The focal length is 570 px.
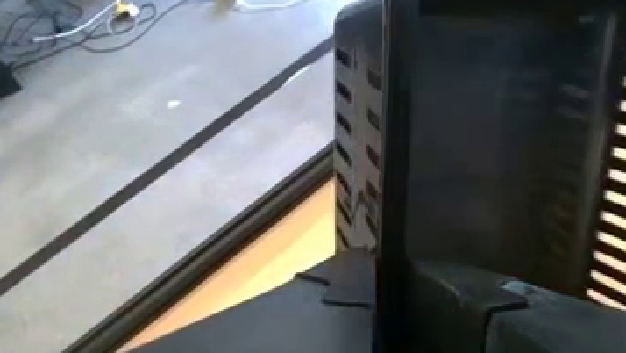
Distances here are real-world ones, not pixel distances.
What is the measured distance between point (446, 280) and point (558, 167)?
112mm

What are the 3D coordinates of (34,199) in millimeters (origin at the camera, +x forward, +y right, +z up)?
(2247, -1091, -90)

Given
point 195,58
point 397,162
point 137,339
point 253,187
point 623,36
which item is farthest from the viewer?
point 195,58

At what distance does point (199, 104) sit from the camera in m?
2.42

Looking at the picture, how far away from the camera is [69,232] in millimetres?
2054

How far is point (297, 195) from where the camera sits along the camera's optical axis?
53.8cm

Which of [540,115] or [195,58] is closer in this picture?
[540,115]

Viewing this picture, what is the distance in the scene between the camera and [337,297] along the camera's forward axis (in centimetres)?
7.2

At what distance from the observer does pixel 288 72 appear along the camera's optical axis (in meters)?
2.42

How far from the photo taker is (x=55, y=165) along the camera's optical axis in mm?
2364

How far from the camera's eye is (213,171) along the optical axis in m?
2.10

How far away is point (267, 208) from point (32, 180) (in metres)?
2.12

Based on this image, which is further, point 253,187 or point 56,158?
point 56,158

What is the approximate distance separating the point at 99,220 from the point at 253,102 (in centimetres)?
75.1

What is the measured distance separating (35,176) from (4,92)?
0.80 m

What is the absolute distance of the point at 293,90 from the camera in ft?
7.65

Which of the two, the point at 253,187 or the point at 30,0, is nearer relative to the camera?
the point at 253,187

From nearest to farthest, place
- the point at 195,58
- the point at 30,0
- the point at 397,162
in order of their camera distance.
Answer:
the point at 397,162, the point at 195,58, the point at 30,0

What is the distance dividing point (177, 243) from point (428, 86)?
1.81 m

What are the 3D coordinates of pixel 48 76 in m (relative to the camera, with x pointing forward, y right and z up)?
(2.917, -1.342, 0.506)

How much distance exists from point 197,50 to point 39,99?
31.66 inches

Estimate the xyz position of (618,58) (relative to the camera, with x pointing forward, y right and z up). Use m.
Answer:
(0.160, 0.088, 0.034)

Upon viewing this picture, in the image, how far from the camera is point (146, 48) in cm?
287.9
